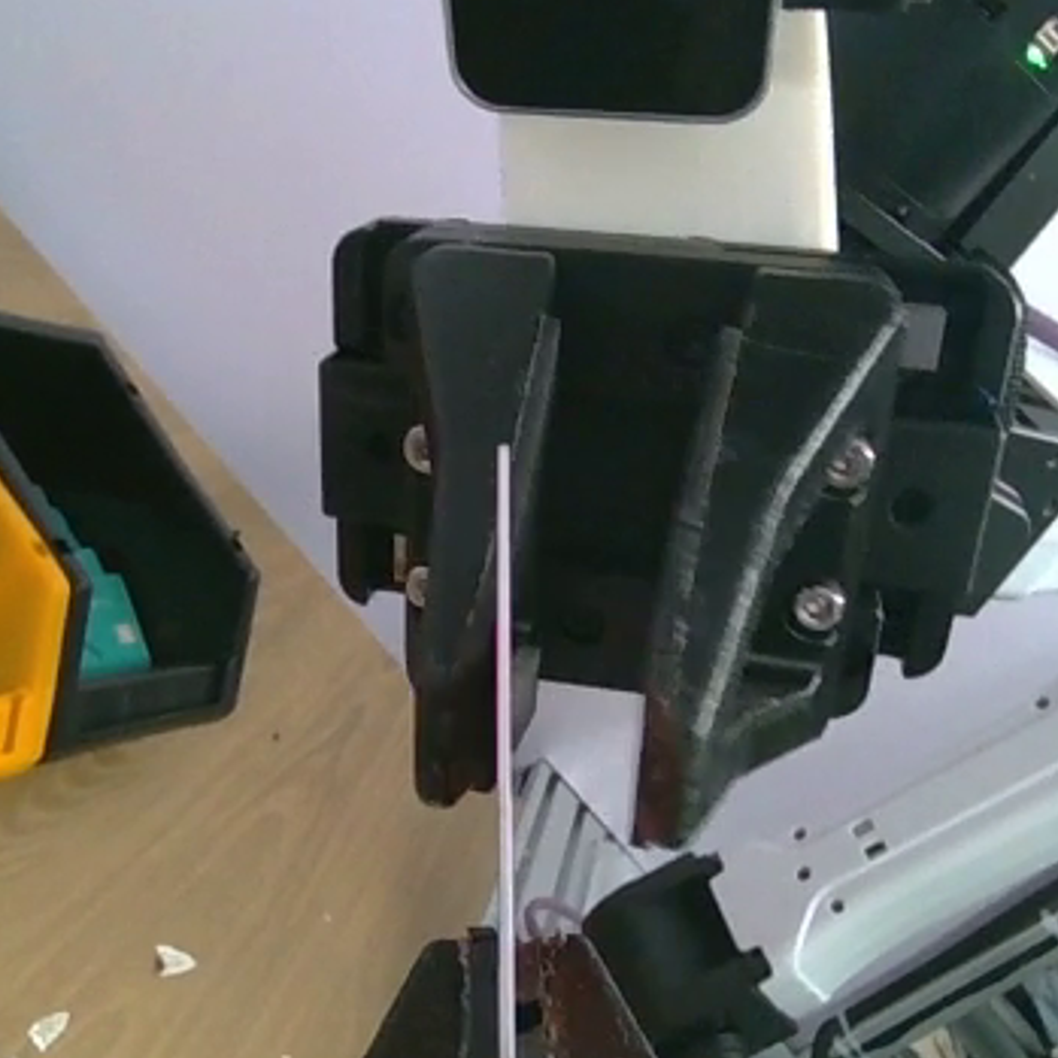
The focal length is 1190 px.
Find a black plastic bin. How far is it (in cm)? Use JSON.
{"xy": [43, 395], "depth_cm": 52.5}
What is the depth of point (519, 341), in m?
0.14
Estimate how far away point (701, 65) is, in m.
0.15
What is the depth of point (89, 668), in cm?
48.0
